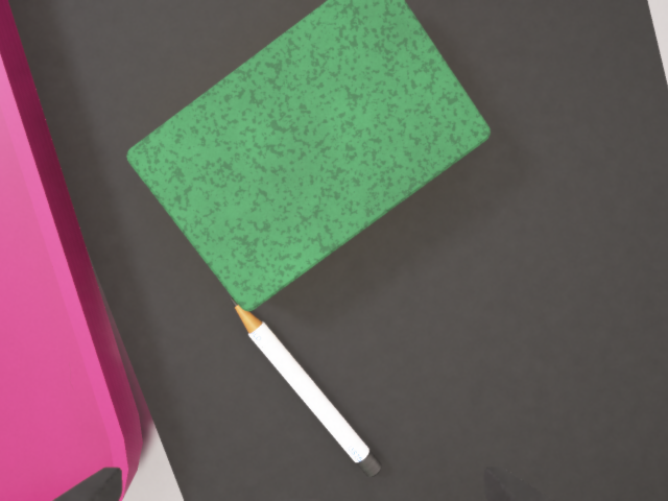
Depth-wise, the pen @ (309,392) or the sponge @ (309,143): which comes first?
the sponge
Find the depth of point (337,234).
approximately 20.1 centimeters
Give me the depth of point (255,16).
approximately 22.1 centimeters
How distant is point (337,234) from the pen @ (309,392)?
approximately 7.2 centimeters
